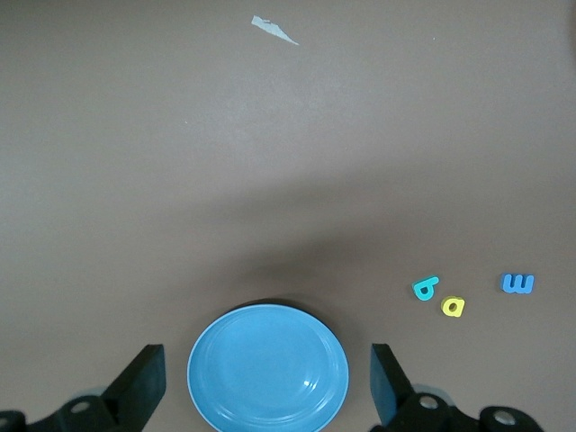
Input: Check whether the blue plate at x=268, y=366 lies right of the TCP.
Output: No
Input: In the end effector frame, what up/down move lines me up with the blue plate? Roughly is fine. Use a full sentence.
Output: The gripper's vertical error to the blue plate, expressed in its own frame, is 0.15 m down.
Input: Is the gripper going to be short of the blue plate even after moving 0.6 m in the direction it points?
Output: No
